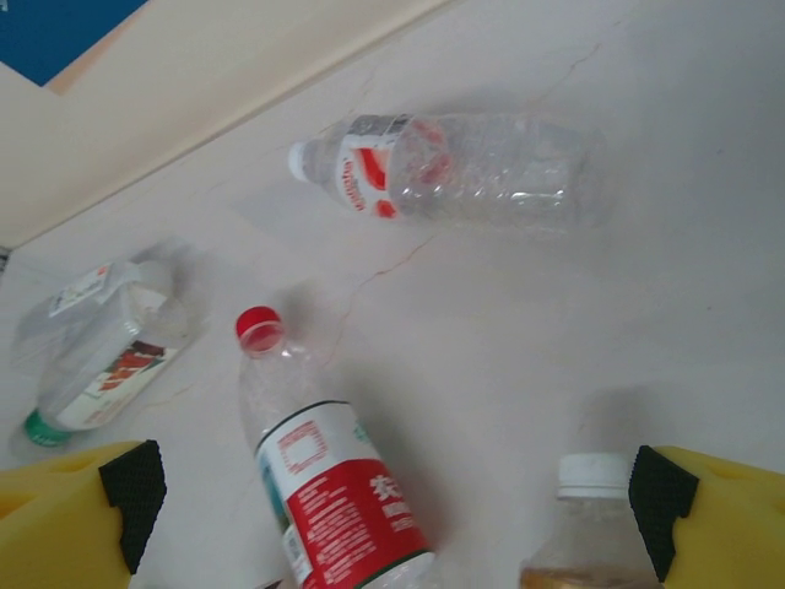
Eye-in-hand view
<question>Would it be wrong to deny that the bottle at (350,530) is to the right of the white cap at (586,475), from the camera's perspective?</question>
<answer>no</answer>
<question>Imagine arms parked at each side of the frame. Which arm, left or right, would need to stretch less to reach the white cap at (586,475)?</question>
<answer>right</answer>
